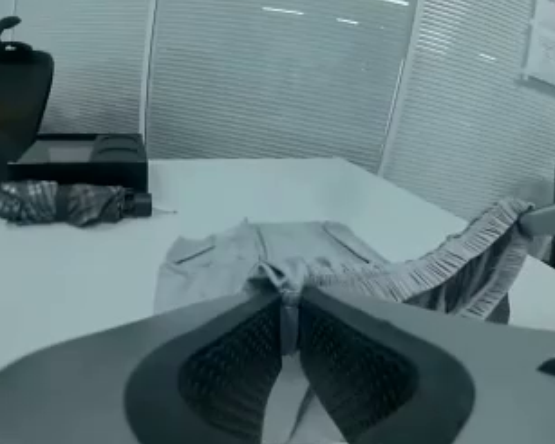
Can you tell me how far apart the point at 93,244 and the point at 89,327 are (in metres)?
0.149

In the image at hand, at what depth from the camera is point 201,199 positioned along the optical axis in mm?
541

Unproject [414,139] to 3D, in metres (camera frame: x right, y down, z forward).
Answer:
(0.559, -0.314, 0.994)

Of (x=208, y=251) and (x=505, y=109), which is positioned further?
(x=505, y=109)

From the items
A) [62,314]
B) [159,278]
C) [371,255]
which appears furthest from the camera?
[371,255]

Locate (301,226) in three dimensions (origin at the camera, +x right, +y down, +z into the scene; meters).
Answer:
(0.043, 0.009, 0.509)

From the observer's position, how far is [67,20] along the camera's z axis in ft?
3.046

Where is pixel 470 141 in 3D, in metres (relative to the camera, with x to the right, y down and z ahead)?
(0.809, -0.300, 0.957)

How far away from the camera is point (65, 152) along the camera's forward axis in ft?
1.414

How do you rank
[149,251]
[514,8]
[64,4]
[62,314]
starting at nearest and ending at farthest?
1. [62,314]
2. [149,251]
3. [514,8]
4. [64,4]

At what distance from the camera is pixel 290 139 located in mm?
1074

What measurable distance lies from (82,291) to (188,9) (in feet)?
3.668

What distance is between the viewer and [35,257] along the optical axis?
1.010 feet

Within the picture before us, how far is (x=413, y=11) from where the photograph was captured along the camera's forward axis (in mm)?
758

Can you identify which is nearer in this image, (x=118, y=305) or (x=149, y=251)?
(x=118, y=305)

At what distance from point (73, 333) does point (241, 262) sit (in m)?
0.219

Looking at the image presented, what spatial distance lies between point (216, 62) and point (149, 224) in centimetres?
83.9

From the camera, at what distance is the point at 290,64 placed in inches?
36.61

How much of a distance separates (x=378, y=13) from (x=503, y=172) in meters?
0.876

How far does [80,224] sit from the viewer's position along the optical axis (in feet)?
1.240

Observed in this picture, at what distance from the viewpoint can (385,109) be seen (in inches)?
37.70

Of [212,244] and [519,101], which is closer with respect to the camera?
[212,244]

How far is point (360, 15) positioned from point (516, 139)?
85.9 centimetres
